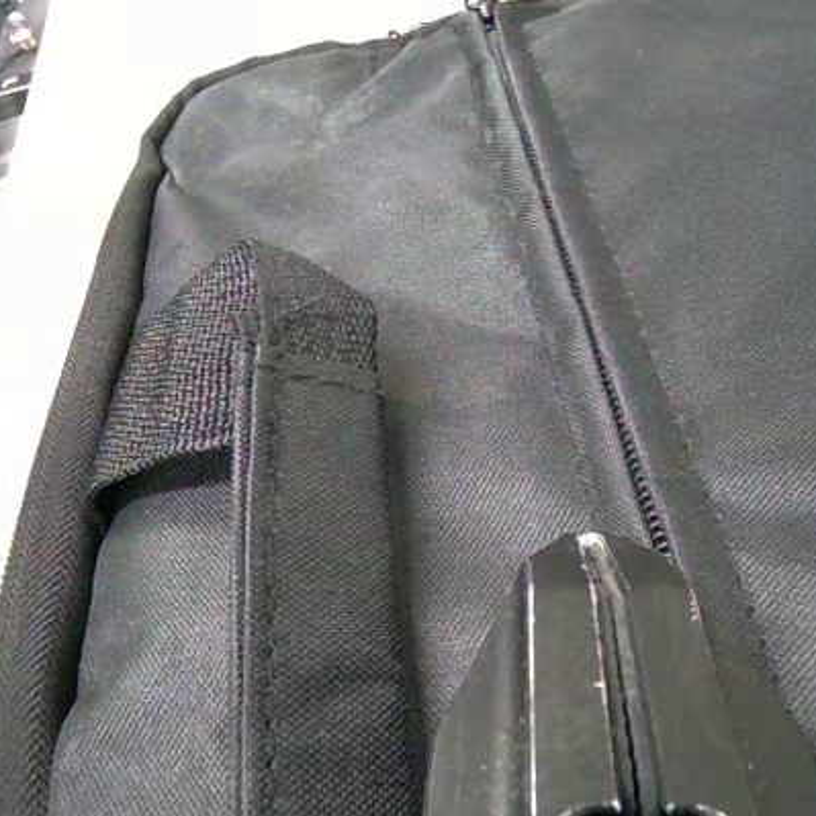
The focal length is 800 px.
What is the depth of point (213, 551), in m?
0.109
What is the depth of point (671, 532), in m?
0.104
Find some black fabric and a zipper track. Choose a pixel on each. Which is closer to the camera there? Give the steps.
Black fabric: at (330, 745), depth ≈ 8.6 cm
Zipper track: at (653, 510), depth ≈ 10.7 cm
Depths: 8.6 < 10.7
Closer: black fabric
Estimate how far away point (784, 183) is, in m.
0.144
